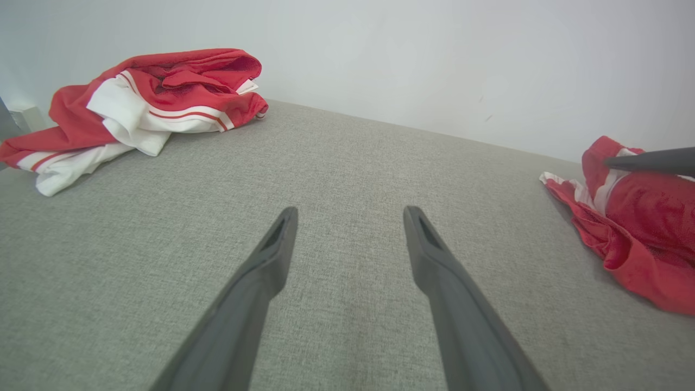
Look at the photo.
As for pixel (98, 244) and pixel (105, 374), the farther away is pixel (98, 244).
The distance between the lens and pixel (214, 89) is 29.6 centimetres.
The scene depth at pixel (446, 92) is 54.6 centimetres.
Measured point to point, pixel (531, 96) and pixel (588, 231) are 41.4 centimetres apart.
From the camera's viewpoint, the farther of pixel (531, 96) and pixel (633, 299) is pixel (531, 96).
Pixel (588, 231) is at a depth of 24.5 centimetres.
